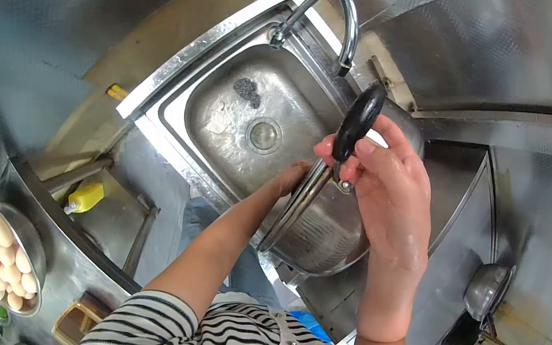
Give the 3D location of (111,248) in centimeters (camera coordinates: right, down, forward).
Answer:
(-77.3, 35.1, 90.3)

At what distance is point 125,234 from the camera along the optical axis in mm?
937

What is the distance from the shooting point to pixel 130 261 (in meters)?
0.598

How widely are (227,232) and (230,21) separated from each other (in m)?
0.385

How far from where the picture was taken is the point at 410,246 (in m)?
0.159

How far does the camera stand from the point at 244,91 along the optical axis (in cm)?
62.2

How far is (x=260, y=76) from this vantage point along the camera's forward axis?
0.656m

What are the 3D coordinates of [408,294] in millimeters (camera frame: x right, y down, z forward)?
(143, 128, 206)

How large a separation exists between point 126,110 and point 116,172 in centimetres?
84.6

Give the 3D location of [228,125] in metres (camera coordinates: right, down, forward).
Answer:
(-0.134, -0.132, 0.661)

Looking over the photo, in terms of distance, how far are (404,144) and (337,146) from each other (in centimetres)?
5.8

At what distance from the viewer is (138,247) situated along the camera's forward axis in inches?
26.51

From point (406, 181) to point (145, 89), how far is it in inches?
16.48

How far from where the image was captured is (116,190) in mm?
887

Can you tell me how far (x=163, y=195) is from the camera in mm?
1105

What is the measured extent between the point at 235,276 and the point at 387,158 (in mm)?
693

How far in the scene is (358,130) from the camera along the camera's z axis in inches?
7.44
